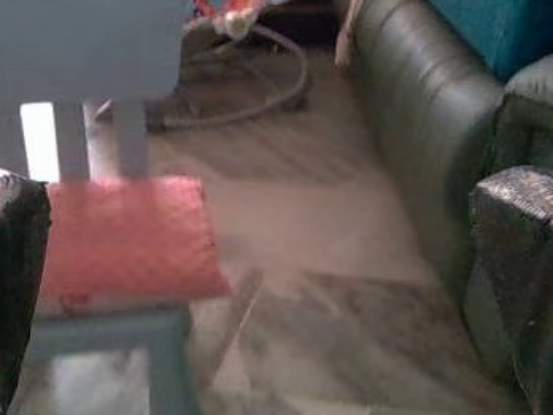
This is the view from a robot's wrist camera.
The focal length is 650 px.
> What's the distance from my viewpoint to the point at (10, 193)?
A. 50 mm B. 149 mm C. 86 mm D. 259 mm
C.
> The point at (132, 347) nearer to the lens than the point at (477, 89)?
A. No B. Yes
B.
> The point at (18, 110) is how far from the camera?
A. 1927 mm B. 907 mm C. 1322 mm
B.
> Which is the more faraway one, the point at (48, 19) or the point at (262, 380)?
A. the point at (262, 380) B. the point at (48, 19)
A.
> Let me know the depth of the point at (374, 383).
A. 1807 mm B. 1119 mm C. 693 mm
B.
